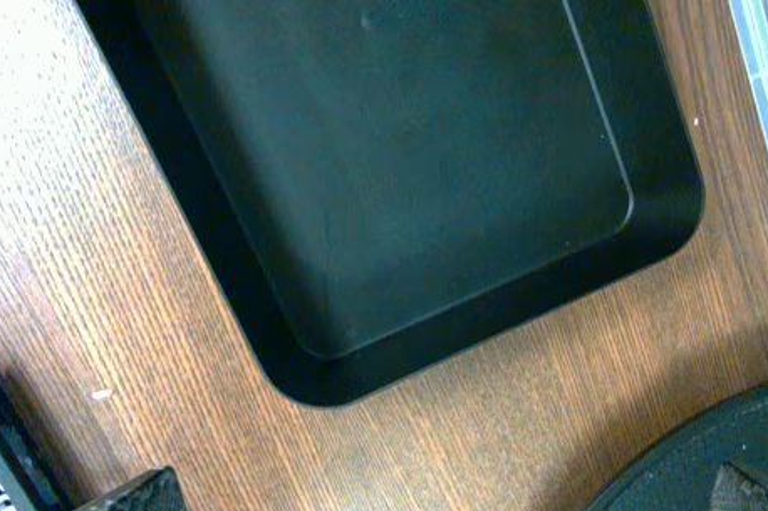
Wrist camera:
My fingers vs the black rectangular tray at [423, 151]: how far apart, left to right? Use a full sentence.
Measured left/right from the fingertips, the black rectangular tray at [423, 151] sits 13 mm to the left.
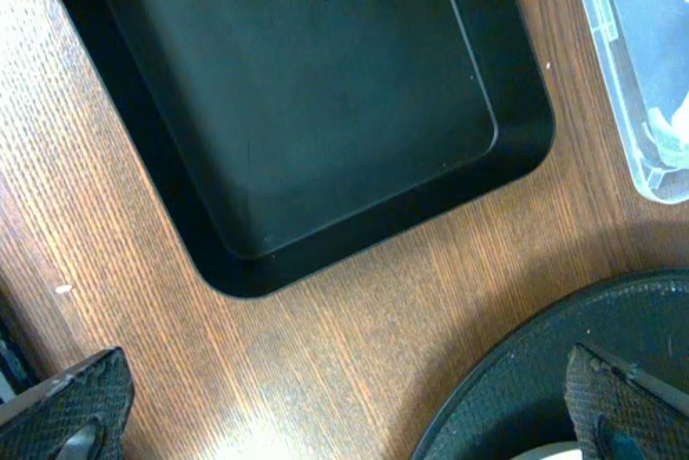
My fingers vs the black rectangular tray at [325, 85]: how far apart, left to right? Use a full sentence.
Measured left/right from the fingertips, the black rectangular tray at [325, 85] sits 15 mm to the left.
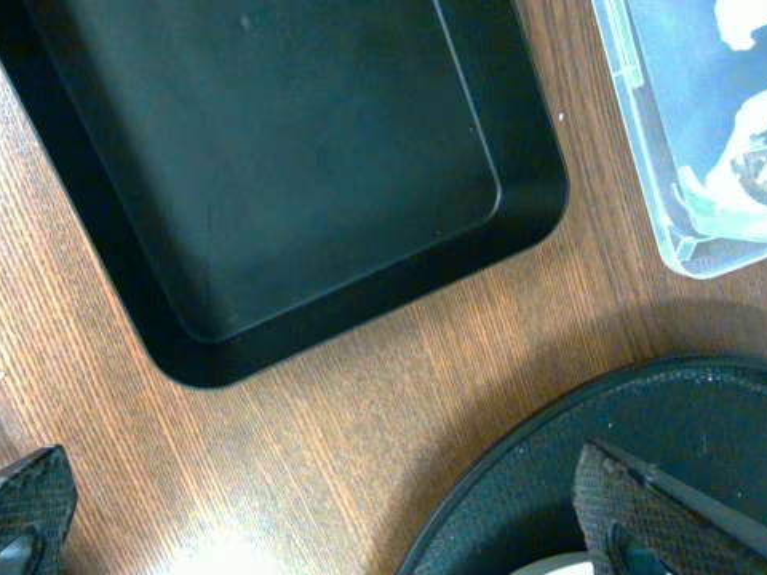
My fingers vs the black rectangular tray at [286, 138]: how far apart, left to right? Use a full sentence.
Measured left/right from the fingertips, the black rectangular tray at [286, 138] sits 20 mm to the left.
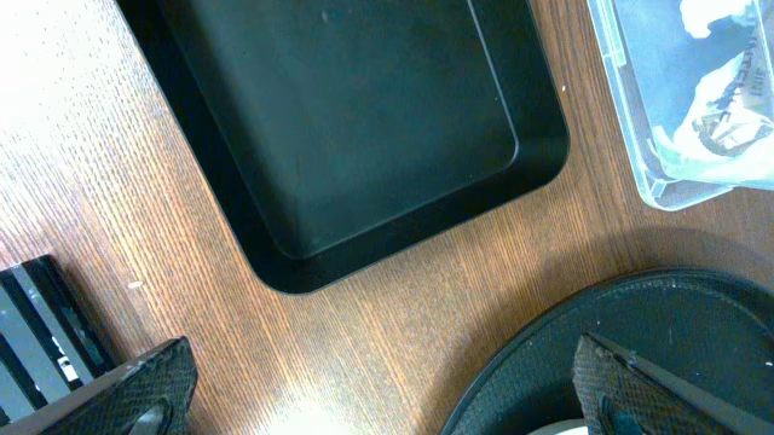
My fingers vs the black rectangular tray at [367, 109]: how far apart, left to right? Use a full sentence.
Measured left/right from the fingertips, the black rectangular tray at [367, 109] sits 13 mm to the left.
